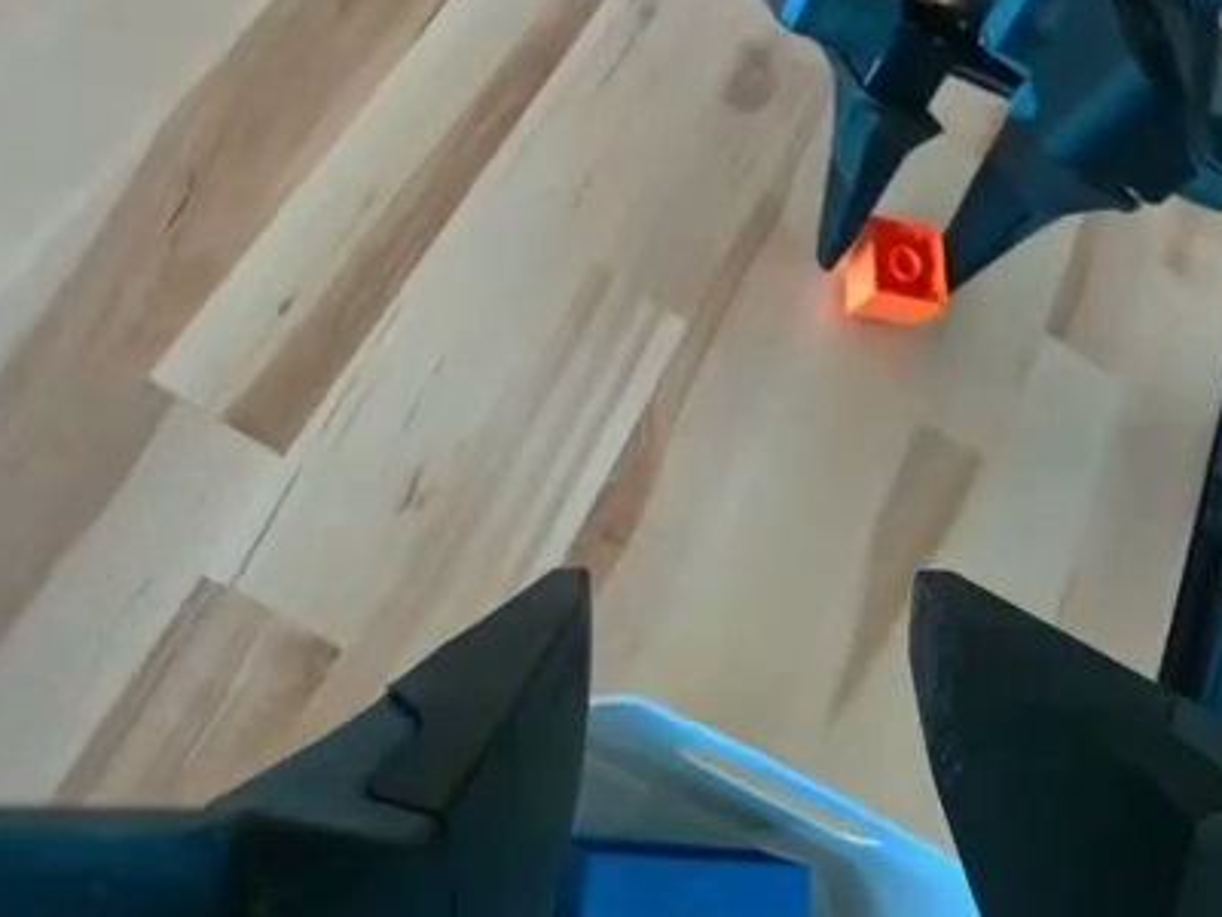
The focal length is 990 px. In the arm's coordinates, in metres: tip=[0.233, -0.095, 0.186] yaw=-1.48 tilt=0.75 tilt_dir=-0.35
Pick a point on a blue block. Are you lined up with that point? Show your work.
Blue block: at (652, 894)
Spot straight below the gripper: (458, 717)
Offset right in the picture ≈ 0.046 m
Offset up in the picture ≈ -0.046 m
Picture right, in the arm's axes = (cos(yaw), sin(yaw)) = (cos(-1.48), sin(-1.48)) = (0.091, -0.996)
Picture up, in the arm's axes = (-sin(yaw), cos(yaw)) = (0.996, 0.091)
Move = offset right × picture right + offset up × picture up = 0.046 × (0.091, -0.996) + (-0.046) × (0.996, 0.091) = (-0.042, -0.050) m
Goal = tip + move = (0.233, -0.095) + (-0.042, -0.050) = (0.191, -0.145) m
Length of the move = √((-0.042)² + (-0.050)²) = 0.065 m
Lined up (within 0.02 m)? 0.065 ≥ 0.02, so no
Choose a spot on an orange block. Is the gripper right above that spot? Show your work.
Orange block: at (890, 270)
Spot straight below the gripper: (458, 717)
Offset right in the picture ≈ 0.141 m
Offset up in the picture ≈ 0.159 m
Picture right, in the arm's axes = (cos(yaw), sin(yaw)) = (cos(-1.48), sin(-1.48)) = (0.091, -0.996)
Picture up, in the arm's axes = (-sin(yaw), cos(yaw)) = (0.996, 0.091)
Move = offset right × picture right + offset up × picture up = 0.141 × (0.091, -0.996) + 0.159 × (0.996, 0.091) = (0.171, -0.126) m
Goal = tip + move = (0.233, -0.095) + (0.171, -0.126) = (0.404, -0.221) m
Length of the move = √(0.171² + (-0.126)²) = 0.212 m
Lined up (within 0.02 m)? 0.212 ≥ 0.02, so no
